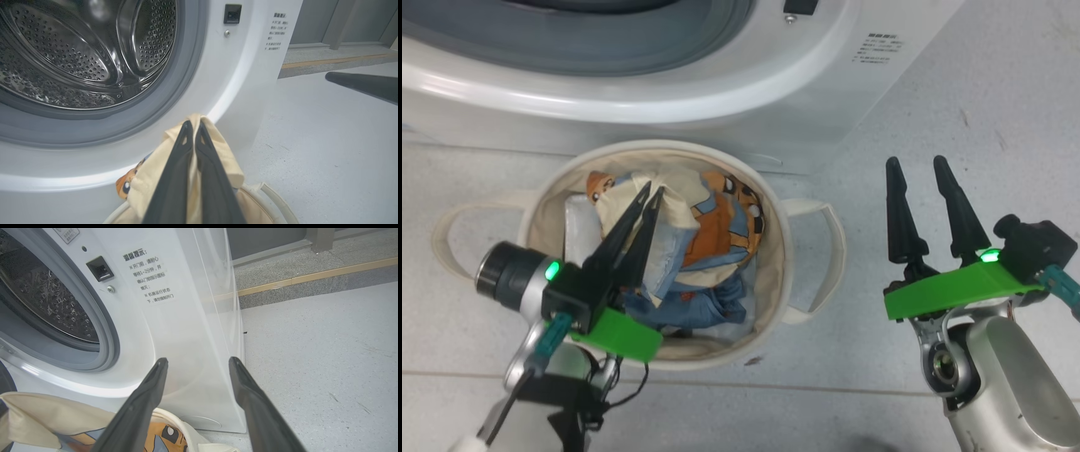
<question>I need to know which of the steel drum at column 77, row 62 and the point at column 360, row 179 is farther from the camera.</question>
<answer>point at column 360, row 179</answer>
<question>the camera and the point at column 221, row 113 less than 22 centimeters apart?</question>
<answer>Nope.</answer>
<question>I'd like to know which is nearer the camera: the point at column 282, row 153 or the point at column 43, row 120.</question>
<answer>point at column 43, row 120</answer>
<question>please estimate depth for the point at column 365, row 101
[cm] Roughly is fine. Number only.</question>
<answer>107</answer>
<question>How far away from the viewer does the point at column 242, row 36 sit? [cm] Roughly is fine. Number only.</question>
<answer>22</answer>
<question>How far into the scene is the point at column 45, row 13, counting from the camera? [cm] Roughly is fine. Number only.</question>
<answer>41</answer>
<question>what is distance between the point at column 360, row 179 and the steel drum at column 77, row 62
[cm] Roughly is fine. Number only.</question>
<answer>117</answer>
